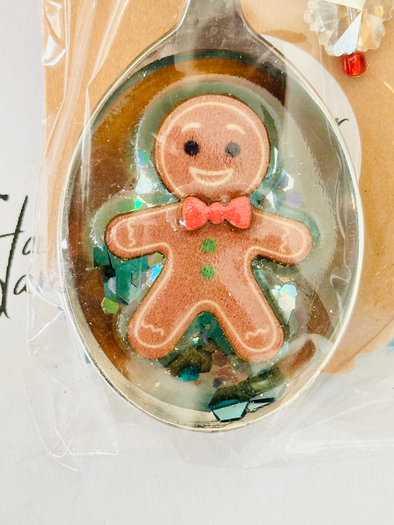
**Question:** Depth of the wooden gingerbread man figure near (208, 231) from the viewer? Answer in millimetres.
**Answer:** Around 87 mm

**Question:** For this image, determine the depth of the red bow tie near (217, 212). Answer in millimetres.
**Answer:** Around 85 mm

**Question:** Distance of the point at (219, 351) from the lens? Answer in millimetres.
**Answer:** Around 88 mm

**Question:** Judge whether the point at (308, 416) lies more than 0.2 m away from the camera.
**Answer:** No

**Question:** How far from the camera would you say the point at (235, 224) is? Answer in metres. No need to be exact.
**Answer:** Around 0.09 m

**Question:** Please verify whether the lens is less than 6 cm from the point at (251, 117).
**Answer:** No

